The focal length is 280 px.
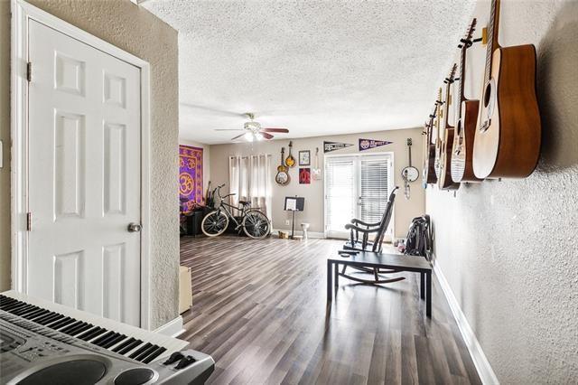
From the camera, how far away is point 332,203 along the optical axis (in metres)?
6.38

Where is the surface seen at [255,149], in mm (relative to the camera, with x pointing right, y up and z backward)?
(-870, 1102, -7074)

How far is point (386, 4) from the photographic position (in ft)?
6.19

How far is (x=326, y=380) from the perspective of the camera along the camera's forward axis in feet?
5.19

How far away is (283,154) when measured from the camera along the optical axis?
22.1 feet

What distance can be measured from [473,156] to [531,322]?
700mm

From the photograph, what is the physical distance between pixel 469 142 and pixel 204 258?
401cm

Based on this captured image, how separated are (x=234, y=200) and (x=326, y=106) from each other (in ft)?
13.2

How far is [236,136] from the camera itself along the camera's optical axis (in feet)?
20.5

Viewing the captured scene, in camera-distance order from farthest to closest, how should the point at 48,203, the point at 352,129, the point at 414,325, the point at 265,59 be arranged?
the point at 352,129 > the point at 265,59 > the point at 414,325 > the point at 48,203

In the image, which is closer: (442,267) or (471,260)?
(471,260)

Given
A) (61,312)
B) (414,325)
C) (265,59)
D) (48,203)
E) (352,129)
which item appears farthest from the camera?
(352,129)

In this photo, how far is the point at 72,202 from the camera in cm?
149

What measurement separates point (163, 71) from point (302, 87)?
5.84 ft

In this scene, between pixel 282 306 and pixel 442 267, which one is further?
pixel 442 267

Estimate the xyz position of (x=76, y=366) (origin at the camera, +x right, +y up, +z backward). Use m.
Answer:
(-0.42, -0.34, -0.54)

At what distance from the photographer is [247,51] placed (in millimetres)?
2543

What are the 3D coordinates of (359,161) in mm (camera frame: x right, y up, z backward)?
(1574, 692, -6113)

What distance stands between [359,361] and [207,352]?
3.30 ft

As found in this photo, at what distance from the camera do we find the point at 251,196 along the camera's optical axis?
7051 mm

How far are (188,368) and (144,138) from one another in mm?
1677

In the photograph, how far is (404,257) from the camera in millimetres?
2871

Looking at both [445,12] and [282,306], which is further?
[282,306]
